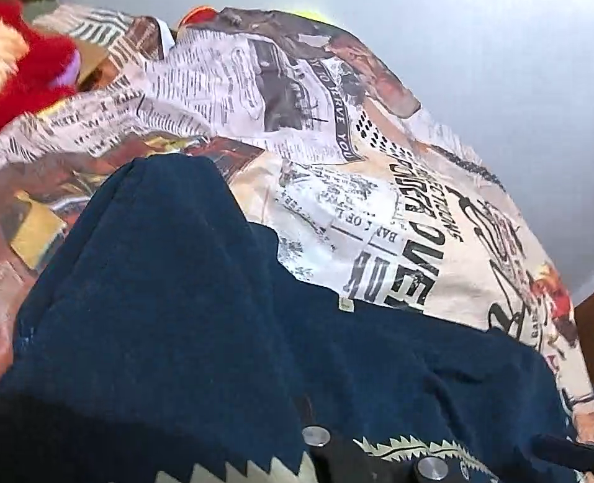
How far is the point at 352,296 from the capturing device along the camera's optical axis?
1.074 feet

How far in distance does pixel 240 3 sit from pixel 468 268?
4.197 feet

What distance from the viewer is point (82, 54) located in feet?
1.69

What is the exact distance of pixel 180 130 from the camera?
35.4 cm

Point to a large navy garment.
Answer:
(171, 314)

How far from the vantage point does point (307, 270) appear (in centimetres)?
33.3

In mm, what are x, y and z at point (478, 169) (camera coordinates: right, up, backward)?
(354, 141, -670)

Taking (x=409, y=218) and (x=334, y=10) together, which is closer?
(x=409, y=218)

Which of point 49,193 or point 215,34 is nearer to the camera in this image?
point 49,193

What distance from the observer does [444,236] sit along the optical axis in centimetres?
37.2

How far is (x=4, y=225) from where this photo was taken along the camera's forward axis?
0.520ft

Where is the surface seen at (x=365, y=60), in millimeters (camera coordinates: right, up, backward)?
(135, 328, -635)

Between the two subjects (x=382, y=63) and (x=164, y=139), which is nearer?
(x=164, y=139)

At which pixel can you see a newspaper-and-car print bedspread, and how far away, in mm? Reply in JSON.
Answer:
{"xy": [358, 128], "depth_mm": 545}

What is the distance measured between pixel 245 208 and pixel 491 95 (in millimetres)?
1443

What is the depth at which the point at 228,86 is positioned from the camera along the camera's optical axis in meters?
0.44

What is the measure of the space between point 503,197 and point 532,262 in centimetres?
15.2

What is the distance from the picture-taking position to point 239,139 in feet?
1.40

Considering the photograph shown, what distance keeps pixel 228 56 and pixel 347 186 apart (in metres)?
0.26
